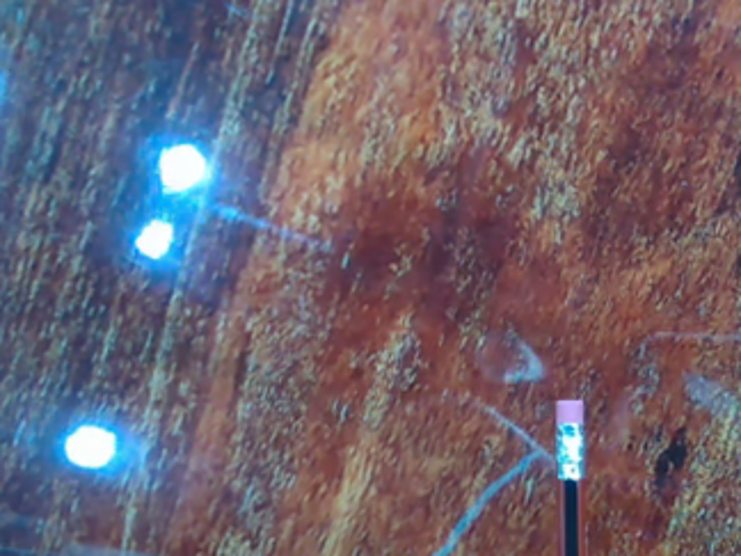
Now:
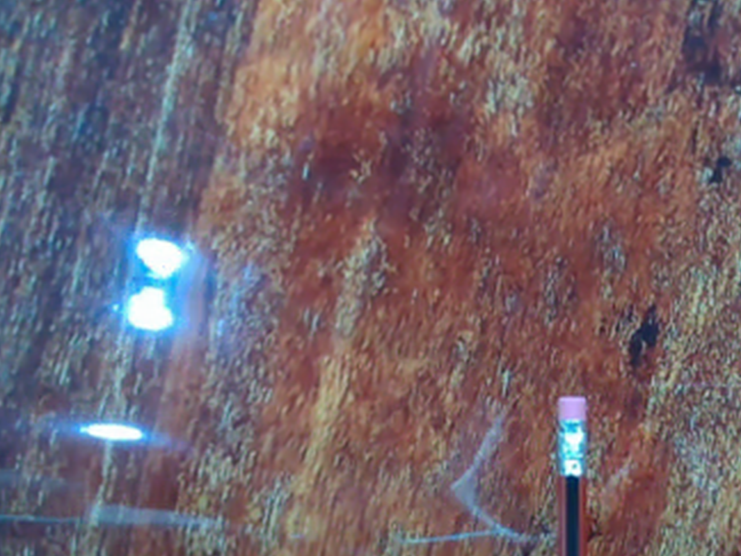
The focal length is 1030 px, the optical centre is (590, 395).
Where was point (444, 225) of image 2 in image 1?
[480, 327]
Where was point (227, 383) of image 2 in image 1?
[251, 466]
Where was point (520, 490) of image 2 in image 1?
out of view
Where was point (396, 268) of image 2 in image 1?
[429, 366]
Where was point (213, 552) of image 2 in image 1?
out of view
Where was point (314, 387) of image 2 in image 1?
[337, 478]
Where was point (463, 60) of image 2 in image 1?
[512, 163]
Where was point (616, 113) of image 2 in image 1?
[662, 230]
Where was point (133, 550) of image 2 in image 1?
out of view
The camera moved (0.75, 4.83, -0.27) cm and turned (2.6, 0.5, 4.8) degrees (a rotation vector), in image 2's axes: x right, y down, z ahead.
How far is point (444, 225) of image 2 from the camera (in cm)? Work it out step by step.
In image 1: (480, 327)
Lens distortion: small
Corrected for the turn = (480, 327) rotated by (-2.6, -0.5, -4.8) degrees = (468, 384)
Shift in y = 384 - 225 = 159 px
Pixels from centre = 384 - 395 = -11 px
Depth = (focal length * move down - pixels from centre * move ahead) / shift = (1030 * 4.83 - (-11) * (-0.27)) / 159 = (4974.9 - 2.97) / 159 = 4971.93 / 159 = 31.3 cm
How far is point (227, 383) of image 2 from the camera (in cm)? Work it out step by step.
In image 1: (251, 466)
Lens distortion: small
Corrected for the turn = (251, 466) rotated by (-2.6, -0.5, -4.8) degrees = (249, 542)
Shift in y = 542 - 383 = 159 px
Pixels from centre = 542 - 395 = 147 px
Depth = (focal length * move down - pixels from centre * move ahead) / shift = (1030 * 4.83 - 147 * (-0.27)) / 159 = (4974.9 - (-39.69)) / 159 = 5014.59 / 159 = 31.5 cm
